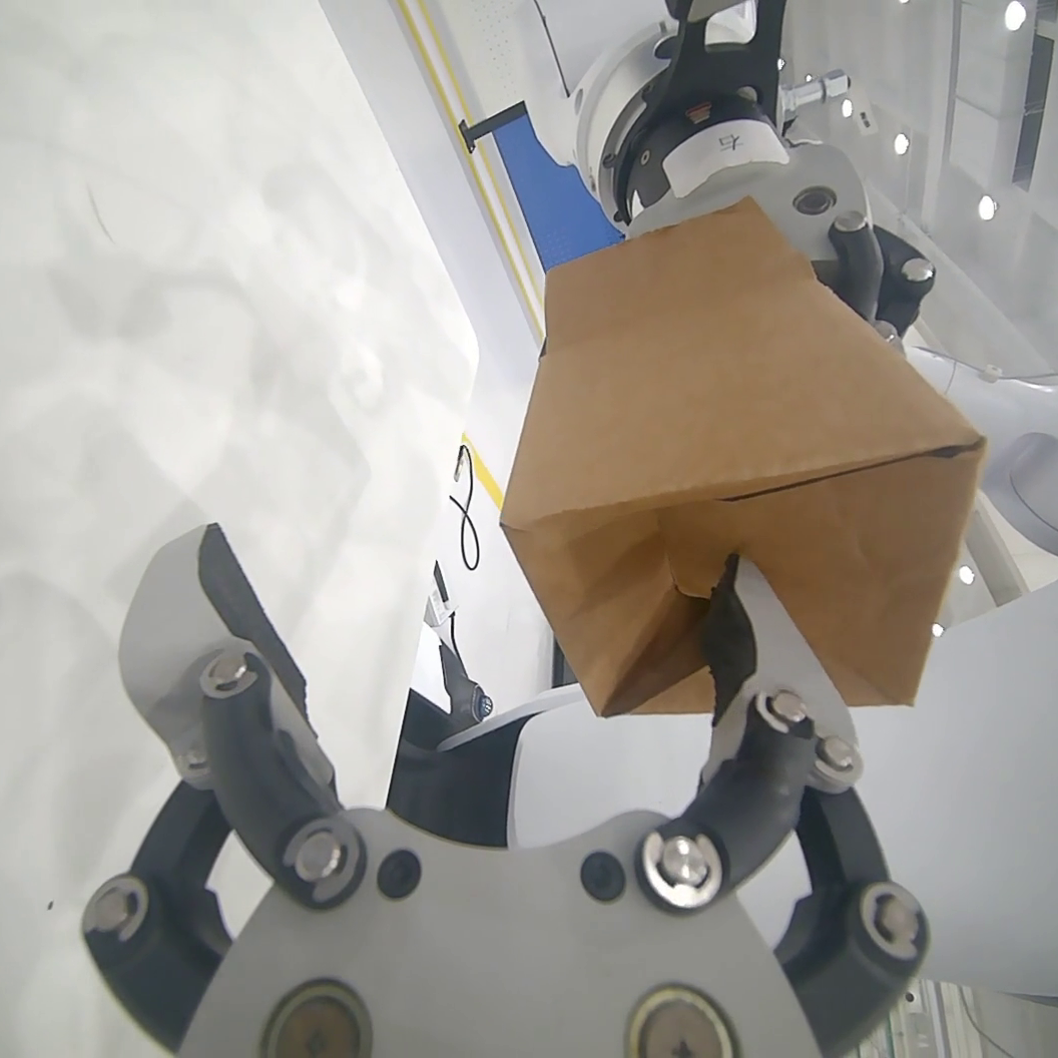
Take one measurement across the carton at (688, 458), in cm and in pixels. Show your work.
Real size ≈ 8.3 cm
Opposite edges: (524, 426), (966, 514)
Apparent size = √((966 − 524)² + (514 − 426)²) = 451 px
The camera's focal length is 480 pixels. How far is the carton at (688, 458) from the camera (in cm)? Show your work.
Distance from the camera = focal length × real size ÷ apparent size = 480 × 8.3 ÷ 451 = 8.8 cm
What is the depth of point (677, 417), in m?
0.093
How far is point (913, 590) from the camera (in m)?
0.093
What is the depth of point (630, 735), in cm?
41.2
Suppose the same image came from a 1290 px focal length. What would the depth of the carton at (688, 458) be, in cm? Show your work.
Distance from the camera = focal length × real size ÷ apparent size = 1290 × 8.3 ÷ 451 = 23.7 cm
